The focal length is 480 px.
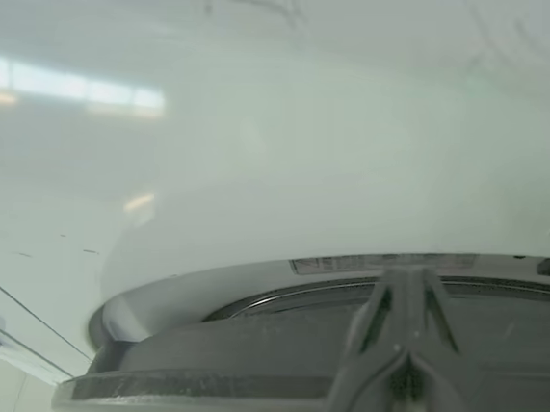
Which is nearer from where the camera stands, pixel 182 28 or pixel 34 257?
pixel 182 28

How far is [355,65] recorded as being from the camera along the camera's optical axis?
0.321 ft

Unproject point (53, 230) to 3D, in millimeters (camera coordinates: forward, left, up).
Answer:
(181, 71, -9)

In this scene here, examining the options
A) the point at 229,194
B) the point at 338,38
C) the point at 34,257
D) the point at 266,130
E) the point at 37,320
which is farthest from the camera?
the point at 37,320

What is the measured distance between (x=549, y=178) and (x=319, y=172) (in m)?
0.06

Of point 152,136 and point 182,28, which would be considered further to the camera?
point 152,136

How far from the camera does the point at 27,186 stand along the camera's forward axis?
157 mm

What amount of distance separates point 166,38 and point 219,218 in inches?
2.50

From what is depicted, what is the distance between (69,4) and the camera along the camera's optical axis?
0.10m

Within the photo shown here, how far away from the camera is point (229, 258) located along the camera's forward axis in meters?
0.17

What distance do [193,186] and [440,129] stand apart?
0.07m

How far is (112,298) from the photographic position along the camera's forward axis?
231 mm

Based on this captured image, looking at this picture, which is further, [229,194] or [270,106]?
[229,194]

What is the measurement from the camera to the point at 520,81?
3.66 inches

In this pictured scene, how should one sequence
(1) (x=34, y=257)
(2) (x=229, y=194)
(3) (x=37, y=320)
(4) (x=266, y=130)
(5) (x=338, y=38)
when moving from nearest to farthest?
(5) (x=338, y=38), (4) (x=266, y=130), (2) (x=229, y=194), (1) (x=34, y=257), (3) (x=37, y=320)

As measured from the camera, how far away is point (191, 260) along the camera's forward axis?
0.595 ft

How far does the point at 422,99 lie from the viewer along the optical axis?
0.332 ft

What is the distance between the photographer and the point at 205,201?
0.15 m

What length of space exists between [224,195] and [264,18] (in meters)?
0.06

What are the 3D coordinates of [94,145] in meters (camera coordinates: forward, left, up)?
(0.134, 0.043, 0.014)

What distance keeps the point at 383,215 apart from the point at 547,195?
4.7 centimetres

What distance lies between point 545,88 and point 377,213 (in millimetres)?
61

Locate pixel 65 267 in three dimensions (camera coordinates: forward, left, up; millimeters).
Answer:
(208, 79, -25)
